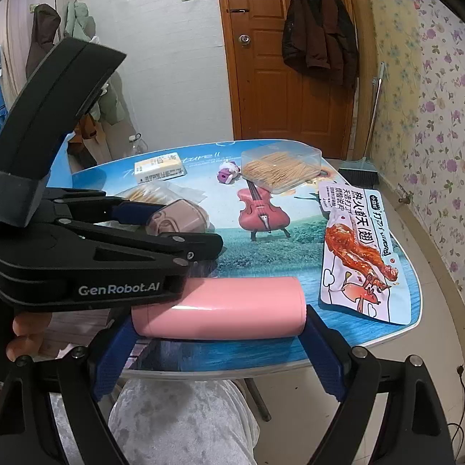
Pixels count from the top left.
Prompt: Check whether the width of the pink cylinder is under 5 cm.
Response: Yes

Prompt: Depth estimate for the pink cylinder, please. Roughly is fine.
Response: Approximately 10 cm

